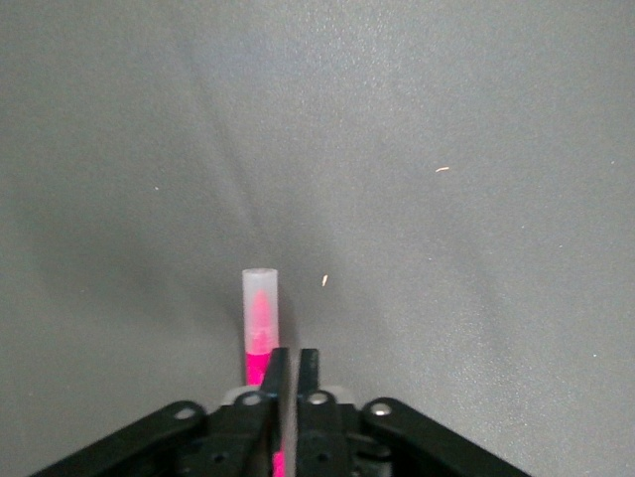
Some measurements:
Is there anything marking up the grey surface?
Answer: Yes, a few tiny pale flecks are scattered across it.
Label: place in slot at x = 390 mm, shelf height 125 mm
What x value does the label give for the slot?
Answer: 390 mm
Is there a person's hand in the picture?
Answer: No, there isn't.
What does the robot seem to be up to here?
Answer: It seems to be reaching for or handling a pink marker with its black gripper.
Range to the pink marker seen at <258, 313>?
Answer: 17.6 cm.
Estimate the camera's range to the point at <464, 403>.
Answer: 18.4 cm.
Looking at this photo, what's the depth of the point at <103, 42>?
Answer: 16.6 cm.
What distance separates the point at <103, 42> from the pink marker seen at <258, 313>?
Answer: 13.7 cm.
